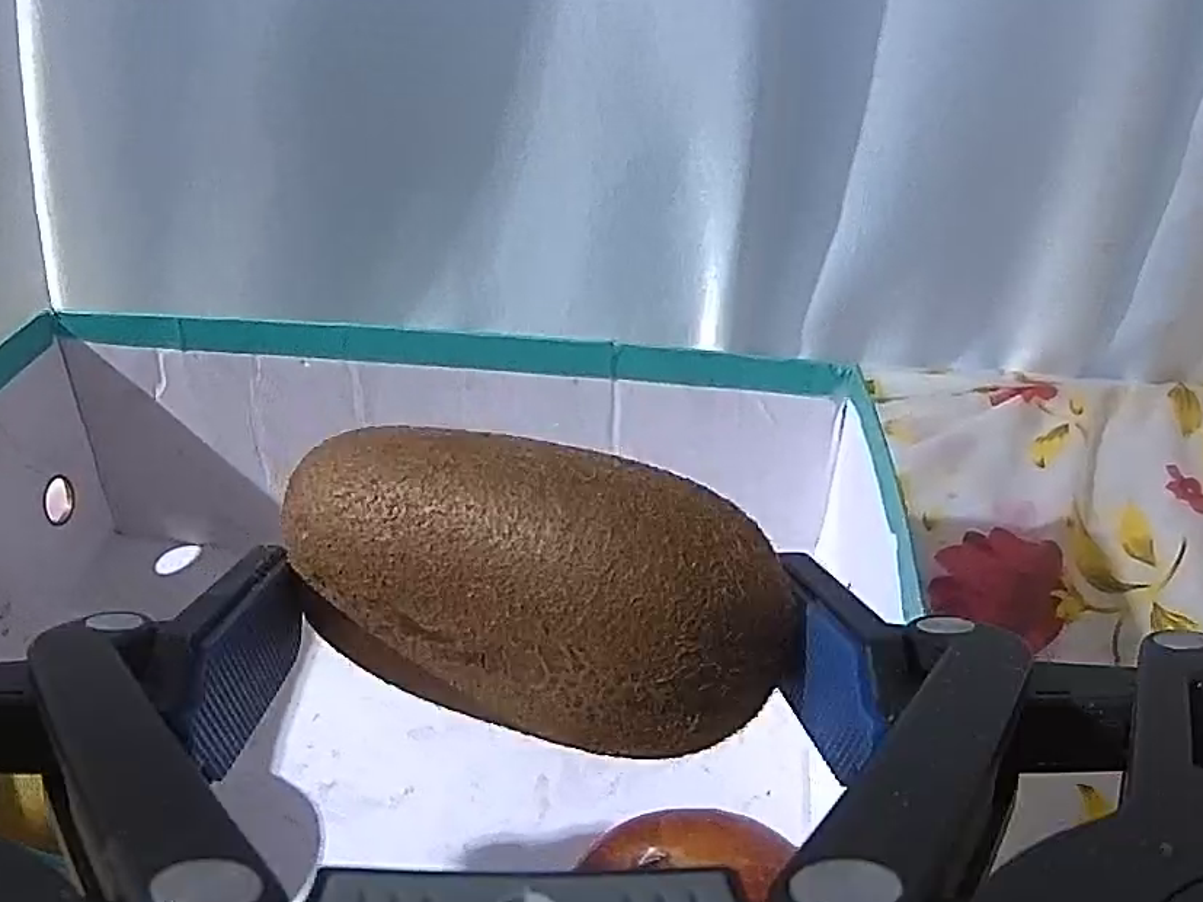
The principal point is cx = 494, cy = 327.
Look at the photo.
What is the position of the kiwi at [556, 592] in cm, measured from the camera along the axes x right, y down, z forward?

0.4, 3.0, 11.4

